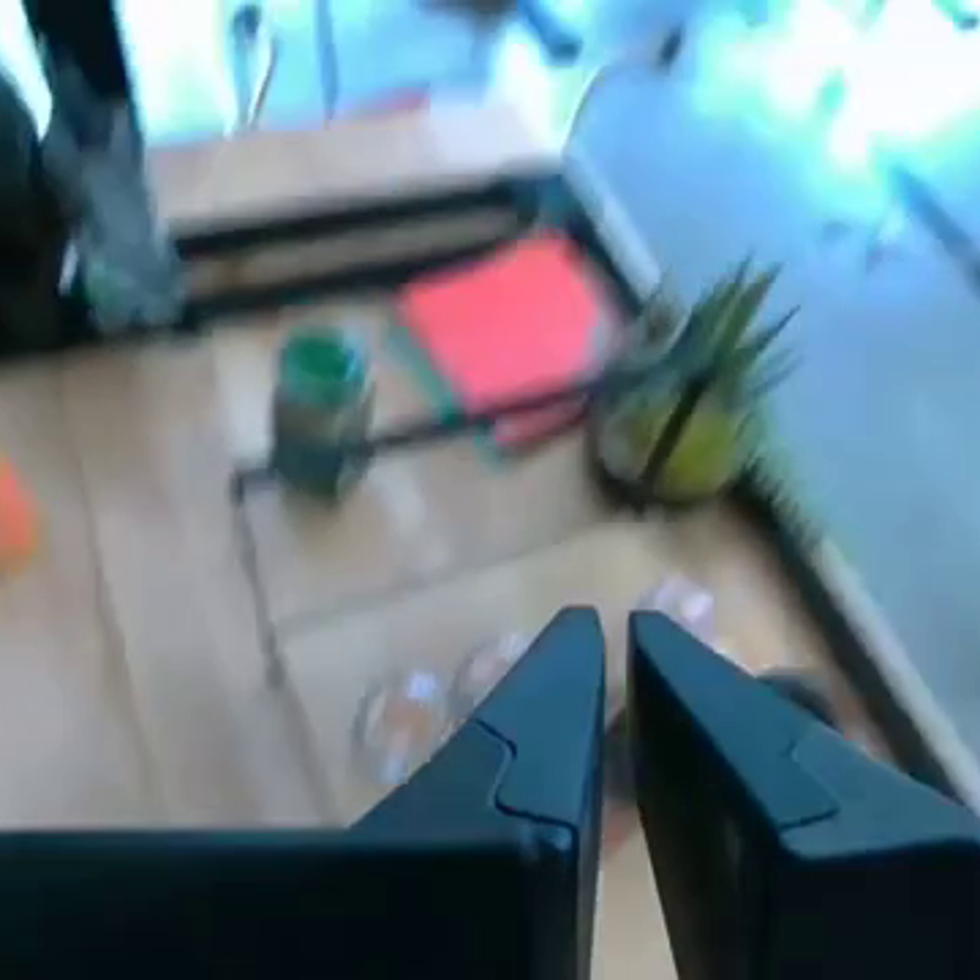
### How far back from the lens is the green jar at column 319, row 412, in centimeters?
44.1

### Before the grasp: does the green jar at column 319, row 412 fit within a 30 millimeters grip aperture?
Nope

